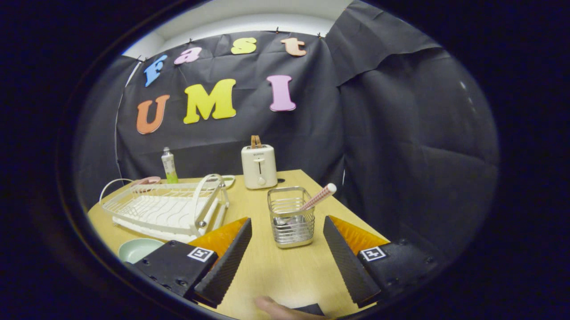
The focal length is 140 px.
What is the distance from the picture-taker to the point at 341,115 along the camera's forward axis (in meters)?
0.90

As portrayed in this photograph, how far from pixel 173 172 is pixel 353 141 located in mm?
1000

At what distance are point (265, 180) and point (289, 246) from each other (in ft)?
1.05

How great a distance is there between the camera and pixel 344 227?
0.11 meters

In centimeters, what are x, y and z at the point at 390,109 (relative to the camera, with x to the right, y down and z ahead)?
(45.6, -27.9, 47.5)

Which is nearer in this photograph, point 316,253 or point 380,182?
point 316,253

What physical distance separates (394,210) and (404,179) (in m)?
0.17

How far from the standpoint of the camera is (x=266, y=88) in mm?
785

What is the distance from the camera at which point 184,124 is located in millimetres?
677

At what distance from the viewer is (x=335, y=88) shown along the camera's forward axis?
0.87m

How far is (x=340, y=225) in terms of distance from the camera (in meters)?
0.12

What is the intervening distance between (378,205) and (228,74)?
1265mm

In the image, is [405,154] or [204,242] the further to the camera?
[405,154]

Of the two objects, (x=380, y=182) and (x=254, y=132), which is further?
(x=254, y=132)

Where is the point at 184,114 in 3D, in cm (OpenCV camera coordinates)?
(-65.8, -35.8, 66.3)

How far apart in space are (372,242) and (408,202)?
562mm

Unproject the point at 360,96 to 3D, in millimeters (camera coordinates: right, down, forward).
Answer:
(411, -450, 668)

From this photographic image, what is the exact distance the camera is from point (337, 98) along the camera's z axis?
0.88 meters

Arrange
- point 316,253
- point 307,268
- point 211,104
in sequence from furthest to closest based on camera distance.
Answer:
point 211,104
point 316,253
point 307,268

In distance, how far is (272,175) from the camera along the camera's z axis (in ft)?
1.67

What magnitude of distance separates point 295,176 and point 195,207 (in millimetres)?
497

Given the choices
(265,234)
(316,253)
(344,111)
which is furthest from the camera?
(344,111)

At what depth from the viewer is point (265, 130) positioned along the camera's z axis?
2.699ft
